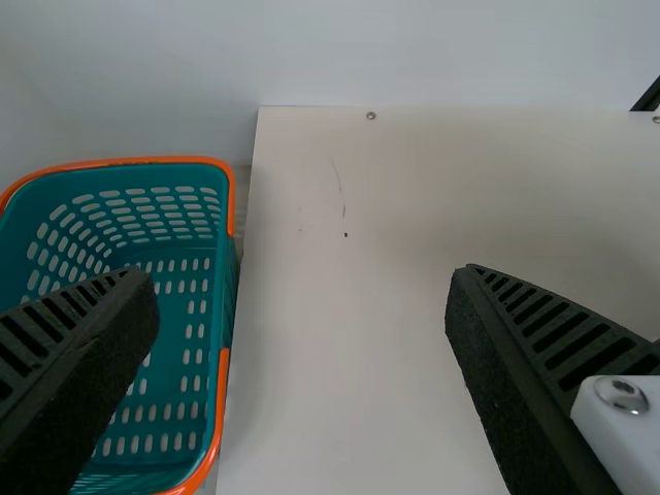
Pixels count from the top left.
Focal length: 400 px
How far away from the viewer does the point at <407, 149> sit?
A: 57.4 cm
B: 110.6 cm
C: 15.5 cm
D: 29.8 cm

A

If I'm looking through this camera, how far away is the point at <595, 309>?
A: 46.3 cm
B: 86.6 cm
C: 162.0 cm
D: 302.9 cm

A

i need the depth for the point at <223, 331>
A: 39.6 cm
B: 22.1 cm

A

